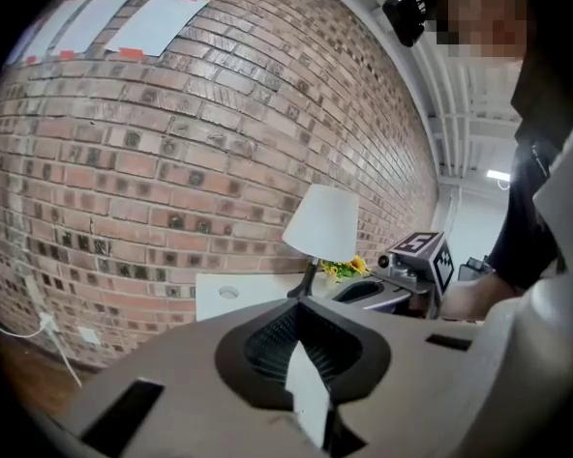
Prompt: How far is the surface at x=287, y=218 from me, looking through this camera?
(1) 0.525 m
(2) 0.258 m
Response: 1

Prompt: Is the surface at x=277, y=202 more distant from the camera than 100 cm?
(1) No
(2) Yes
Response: 1

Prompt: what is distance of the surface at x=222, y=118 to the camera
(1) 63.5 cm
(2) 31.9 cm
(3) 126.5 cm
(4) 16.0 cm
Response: 2

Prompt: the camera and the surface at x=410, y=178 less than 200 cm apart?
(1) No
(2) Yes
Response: 2

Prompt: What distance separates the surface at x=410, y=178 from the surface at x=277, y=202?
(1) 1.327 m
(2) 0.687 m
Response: 1

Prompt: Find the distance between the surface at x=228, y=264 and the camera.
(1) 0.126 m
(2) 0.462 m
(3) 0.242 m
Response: 2

